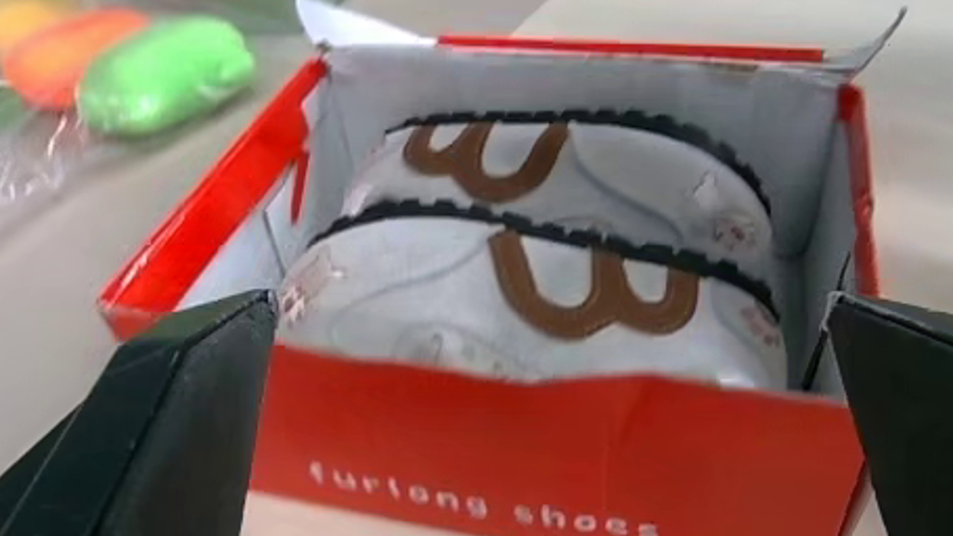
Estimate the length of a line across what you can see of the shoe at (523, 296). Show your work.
Real size ~ 14.3 cm
Edges: (295, 264), (781, 333)
Size in the image = sqrt((781 - 295)**2 + (333 - 264)**2) = 491 px
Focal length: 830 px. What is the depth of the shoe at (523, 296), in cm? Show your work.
Depth = focal length * real size / size in the image = 830 * 14.3 / 491 = 24.2 cm
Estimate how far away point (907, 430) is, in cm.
8.6
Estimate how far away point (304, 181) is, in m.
0.302
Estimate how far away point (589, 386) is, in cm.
17.8
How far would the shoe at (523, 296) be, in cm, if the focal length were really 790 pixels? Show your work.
Depth = focal length * real size / size in the image = 790 * 14.3 / 491 = 23.0 cm
